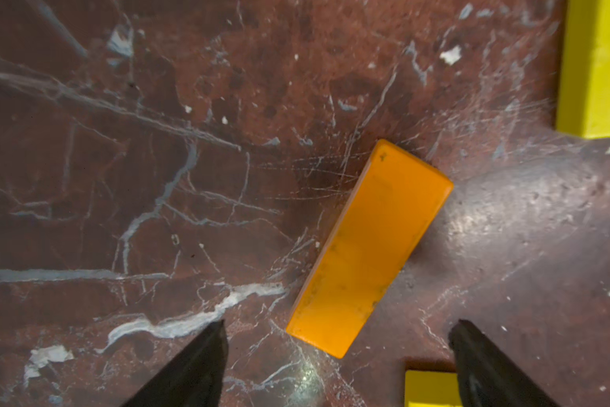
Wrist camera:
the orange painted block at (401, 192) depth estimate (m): 0.093
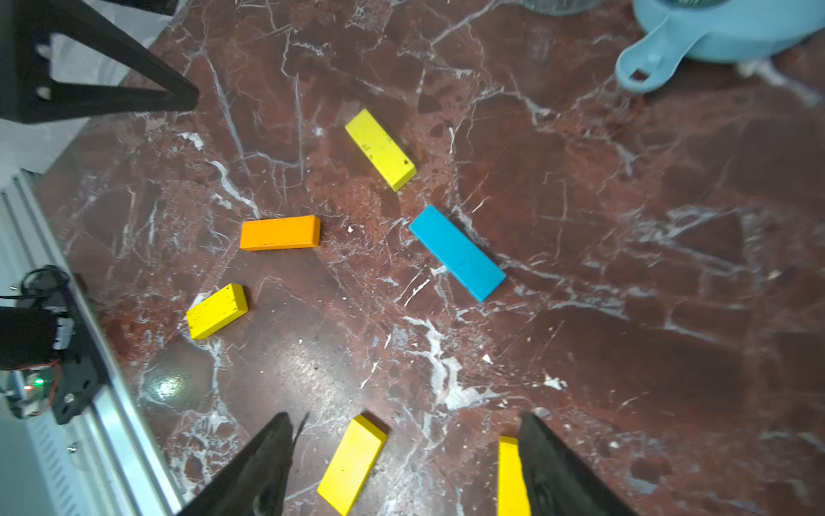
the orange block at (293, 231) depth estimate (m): 0.298
